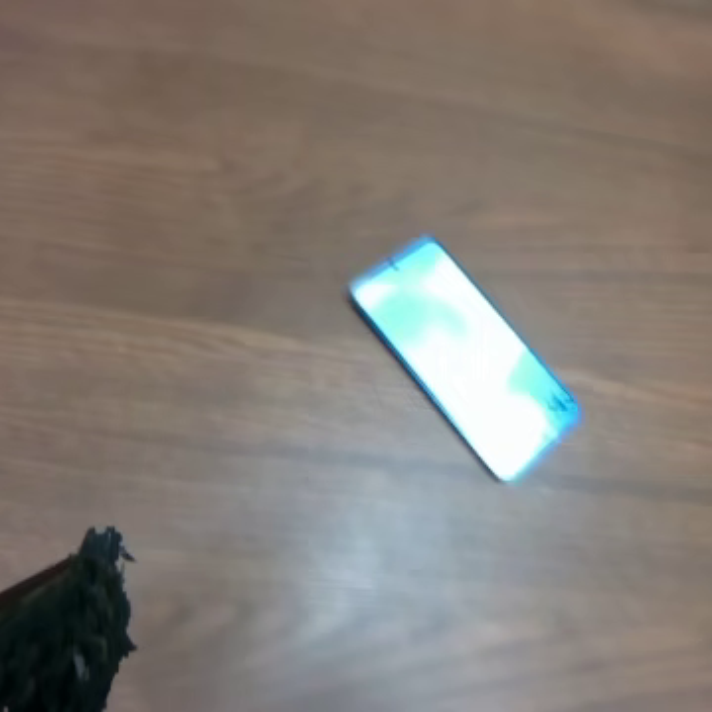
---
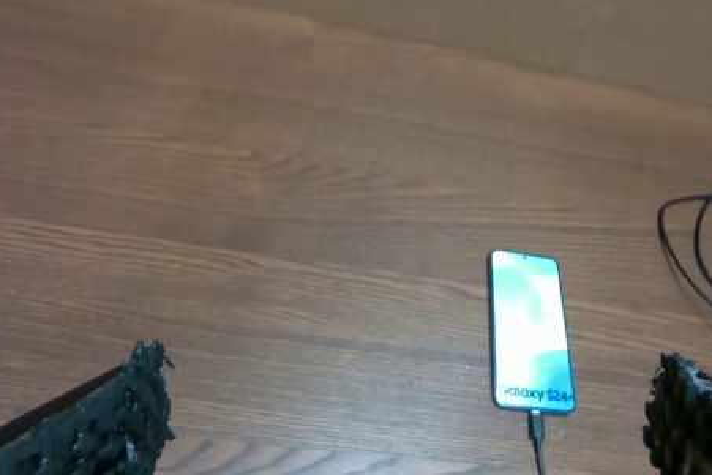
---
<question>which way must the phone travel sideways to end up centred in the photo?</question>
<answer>Left.</answer>
